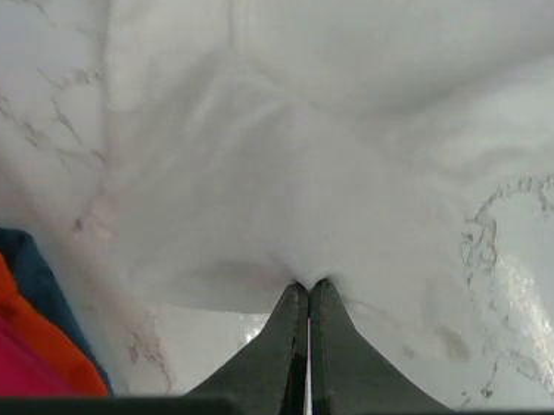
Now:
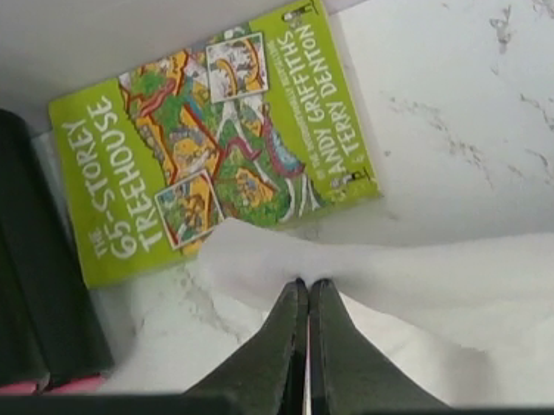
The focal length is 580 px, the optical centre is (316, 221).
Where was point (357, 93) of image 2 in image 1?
out of view
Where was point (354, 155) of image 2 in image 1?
out of view
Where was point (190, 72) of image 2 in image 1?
out of view
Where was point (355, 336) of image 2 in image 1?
on the gripper
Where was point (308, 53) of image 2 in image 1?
out of view
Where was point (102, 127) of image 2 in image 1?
out of view
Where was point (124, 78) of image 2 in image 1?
out of view
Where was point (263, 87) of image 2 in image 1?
out of view
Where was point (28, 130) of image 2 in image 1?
out of view
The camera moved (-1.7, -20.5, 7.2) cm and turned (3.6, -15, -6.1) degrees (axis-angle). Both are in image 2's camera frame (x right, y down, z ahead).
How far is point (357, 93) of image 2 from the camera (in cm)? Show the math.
In image 1: out of view, so can't triangulate
Depth ≈ 36.4 cm
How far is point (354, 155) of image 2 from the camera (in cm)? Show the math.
In image 1: out of view, so can't triangulate
Depth ≈ 33.1 cm
